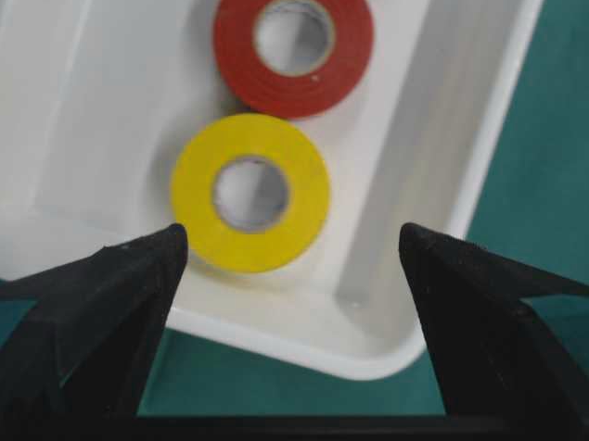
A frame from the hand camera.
**Would you say the surface at (460,382) or the surface at (286,128) is farther from the camera? Reply in plain English.**
Comparing how far the surface at (460,382) and the surface at (286,128) are from the camera, the farther is the surface at (286,128).

**The yellow tape located at (250,191): less than 60 centimetres from camera? Write 1 for yes and 0 for no.**
1

**What's the distance from my viewpoint to the surface at (97,213), in centimetres? Reply in plain English.**
The surface at (97,213) has a depth from the camera of 28.9 centimetres.

**When you look at this photo, can you tell me which of the two, the surface at (314,348) or the surface at (376,407), is positioned farther away from the camera that took it? Reply in plain English.**
Out of the surface at (314,348) and the surface at (376,407), the one further from the camera is the surface at (376,407).

**Judging from the image, how far is the surface at (286,128) from the yellow tape located at (250,191), in centimetres? Reply in plain English.**
As the crow flies, the surface at (286,128) to the yellow tape located at (250,191) is 4.0 centimetres.

**What is the distance between the camera and the surface at (451,227), in centimetres? Reply in plain English.**
Measured from the camera, the surface at (451,227) is 25.6 centimetres away.

